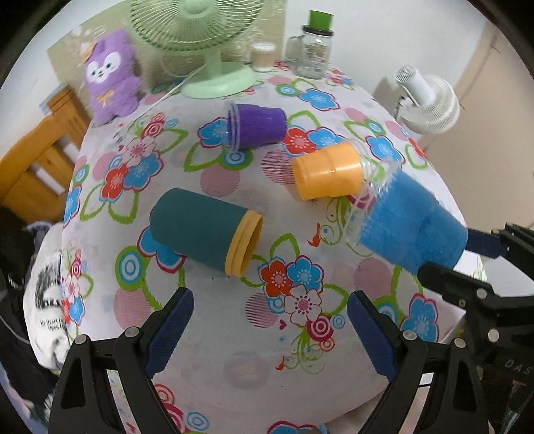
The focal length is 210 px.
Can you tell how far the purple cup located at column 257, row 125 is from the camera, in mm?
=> The purple cup located at column 257, row 125 sits about 237 millimetres away.
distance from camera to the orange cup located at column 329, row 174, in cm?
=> The orange cup located at column 329, row 174 sits about 20.4 centimetres away.
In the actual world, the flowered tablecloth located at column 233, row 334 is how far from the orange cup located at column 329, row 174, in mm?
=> That's roughly 195 millimetres.
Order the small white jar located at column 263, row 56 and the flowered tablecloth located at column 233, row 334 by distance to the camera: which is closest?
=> The nearer one is the flowered tablecloth.
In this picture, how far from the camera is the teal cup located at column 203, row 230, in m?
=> That's 0.176 metres.
